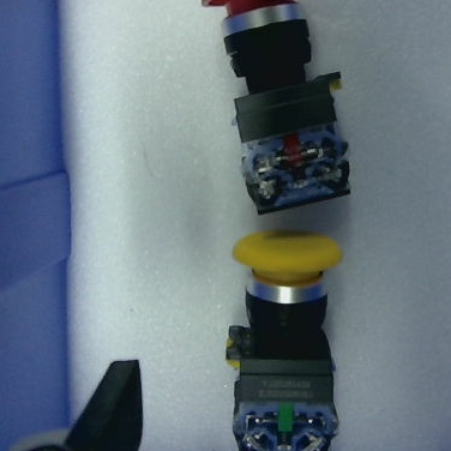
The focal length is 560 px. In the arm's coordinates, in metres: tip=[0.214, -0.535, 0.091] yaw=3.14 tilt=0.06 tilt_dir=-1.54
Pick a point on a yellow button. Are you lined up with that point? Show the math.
Yellow button: pixel (282, 256)
Where the gripper would land: (309, 331)
Offset right in the picture ≈ -0.009 m
Offset up in the picture ≈ 0.028 m
Picture right, in the arm's axes = (cos(yaw), sin(yaw)) = (cos(3.14), sin(3.14)) = (-1.000, 0.002)
Picture up, in the arm's axes = (-sin(yaw), cos(yaw)) = (-0.002, -1.000)
Move = offset right * picture right + offset up * picture up = -0.009 * (-1.000, 0.002) + 0.028 * (-0.002, -1.000) = (0.009, -0.028) m
Goal = tip + move = (0.214, -0.535) + (0.009, -0.028) = (0.223, -0.563) m
Length of the move = sqrt(0.009^2 + (-0.028)^2) = 0.029 m
Lined up (within 0.02 m)? 0.029 >= 0.02, so no
